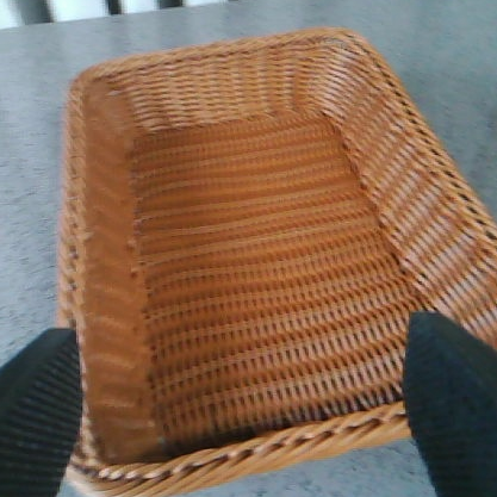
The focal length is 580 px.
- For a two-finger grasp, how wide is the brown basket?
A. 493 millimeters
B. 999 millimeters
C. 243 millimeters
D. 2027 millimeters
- C
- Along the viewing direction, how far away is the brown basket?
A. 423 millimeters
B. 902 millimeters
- A
